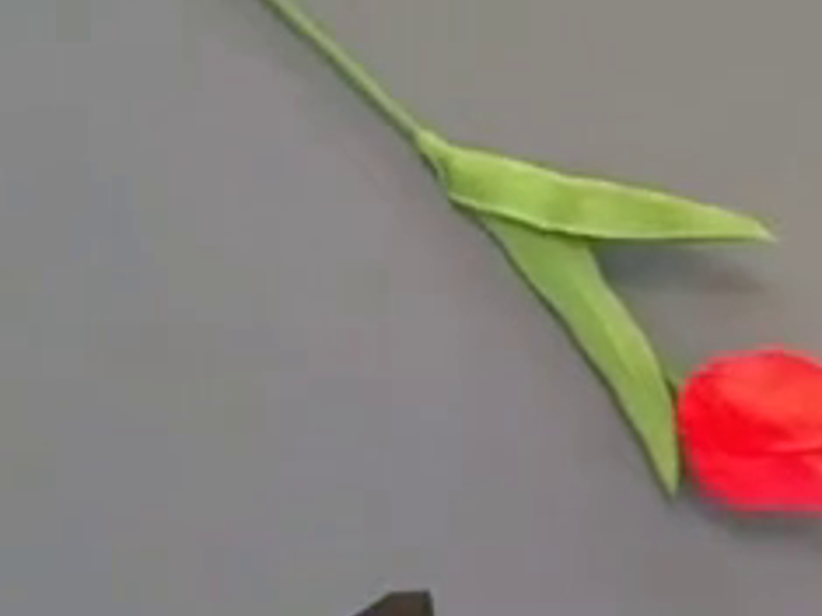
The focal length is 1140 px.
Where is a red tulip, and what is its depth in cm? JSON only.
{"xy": [788, 421], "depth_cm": 24.2}
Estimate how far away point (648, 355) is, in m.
0.271
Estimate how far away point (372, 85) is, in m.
0.307
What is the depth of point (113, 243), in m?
0.317
